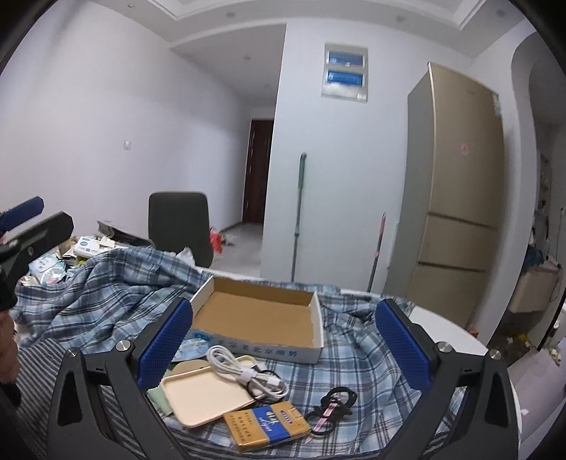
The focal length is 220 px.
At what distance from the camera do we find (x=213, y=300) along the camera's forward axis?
0.452 m

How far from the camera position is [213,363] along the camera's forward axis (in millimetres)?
231

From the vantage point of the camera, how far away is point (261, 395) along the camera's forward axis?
0.226 meters

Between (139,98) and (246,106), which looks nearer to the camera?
(139,98)

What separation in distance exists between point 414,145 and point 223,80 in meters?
2.883

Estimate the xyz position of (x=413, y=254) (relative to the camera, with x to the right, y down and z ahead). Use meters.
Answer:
(0.695, 0.095, 0.996)

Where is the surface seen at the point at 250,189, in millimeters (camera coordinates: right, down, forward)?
(-632, -952, 4341)

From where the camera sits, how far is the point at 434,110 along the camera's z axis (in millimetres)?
728

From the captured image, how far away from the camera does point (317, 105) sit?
51.46 inches

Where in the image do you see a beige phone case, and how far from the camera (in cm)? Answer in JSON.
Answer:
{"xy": [205, 393], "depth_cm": 20.6}

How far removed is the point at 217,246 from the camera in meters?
2.681

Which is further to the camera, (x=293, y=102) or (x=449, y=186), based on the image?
(x=293, y=102)

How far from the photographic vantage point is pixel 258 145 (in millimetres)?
4093

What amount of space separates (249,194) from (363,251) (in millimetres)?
3314

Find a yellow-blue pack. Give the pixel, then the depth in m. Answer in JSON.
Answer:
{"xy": [269, 423], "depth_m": 0.177}

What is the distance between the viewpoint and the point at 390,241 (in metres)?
1.398

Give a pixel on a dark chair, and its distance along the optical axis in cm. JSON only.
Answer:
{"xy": [180, 226], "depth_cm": 112.3}

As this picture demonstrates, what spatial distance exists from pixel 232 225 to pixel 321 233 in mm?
2918

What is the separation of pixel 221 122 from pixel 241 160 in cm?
110.3

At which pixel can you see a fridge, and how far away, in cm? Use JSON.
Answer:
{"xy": [456, 191], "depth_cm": 78.8}

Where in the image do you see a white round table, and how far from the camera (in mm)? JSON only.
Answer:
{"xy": [446, 329], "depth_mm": 385}

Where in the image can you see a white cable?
(244,372)

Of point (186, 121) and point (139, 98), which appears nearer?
point (139, 98)
